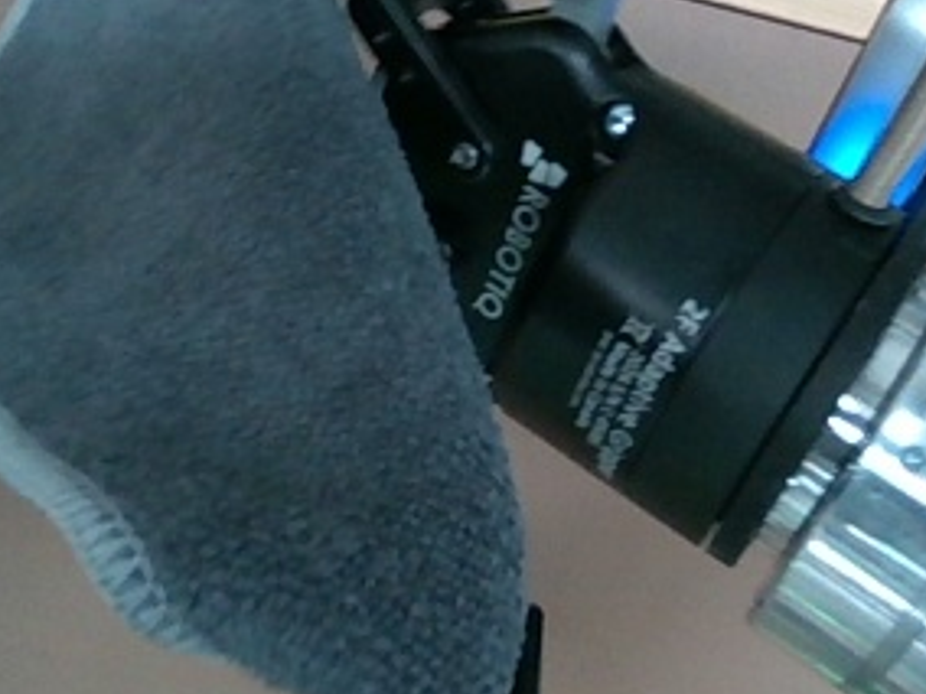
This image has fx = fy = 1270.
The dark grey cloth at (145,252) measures 6.1cm across.
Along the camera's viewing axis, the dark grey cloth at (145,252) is 16.8cm out.
